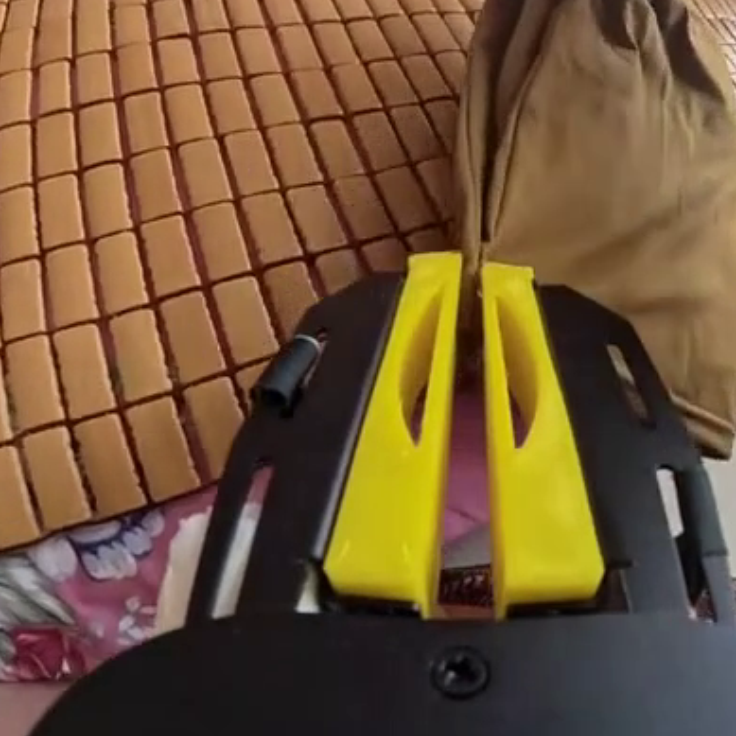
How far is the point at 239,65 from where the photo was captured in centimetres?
31.2

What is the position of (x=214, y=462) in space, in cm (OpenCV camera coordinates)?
(-7.2, 4.5, 25.0)

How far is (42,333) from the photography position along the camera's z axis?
25.2cm

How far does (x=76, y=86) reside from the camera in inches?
11.31

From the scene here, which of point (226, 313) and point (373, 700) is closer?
point (373, 700)

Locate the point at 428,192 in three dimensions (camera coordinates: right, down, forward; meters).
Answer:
(0.035, -0.104, 0.304)

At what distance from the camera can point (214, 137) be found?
293 mm

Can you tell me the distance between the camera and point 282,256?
27.9 cm

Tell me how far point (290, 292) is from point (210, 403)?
0.226 feet

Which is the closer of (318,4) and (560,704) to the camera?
(560,704)

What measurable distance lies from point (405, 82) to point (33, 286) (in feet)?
0.86

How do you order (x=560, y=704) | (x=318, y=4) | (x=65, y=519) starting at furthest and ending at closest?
(x=318, y=4) > (x=65, y=519) > (x=560, y=704)

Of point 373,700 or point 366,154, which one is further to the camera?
point 366,154

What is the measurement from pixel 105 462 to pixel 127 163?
16.3cm

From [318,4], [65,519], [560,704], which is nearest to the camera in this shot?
[560,704]

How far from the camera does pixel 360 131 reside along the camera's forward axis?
0.31 m

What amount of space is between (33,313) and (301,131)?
184 millimetres

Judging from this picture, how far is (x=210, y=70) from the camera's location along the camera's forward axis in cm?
30.4

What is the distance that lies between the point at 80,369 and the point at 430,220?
0.20 m

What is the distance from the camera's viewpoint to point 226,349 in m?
0.26

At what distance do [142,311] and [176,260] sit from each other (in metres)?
0.03

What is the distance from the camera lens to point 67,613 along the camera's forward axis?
23.9cm

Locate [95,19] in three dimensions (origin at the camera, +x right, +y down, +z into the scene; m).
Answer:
(-0.207, -0.227, 0.302)
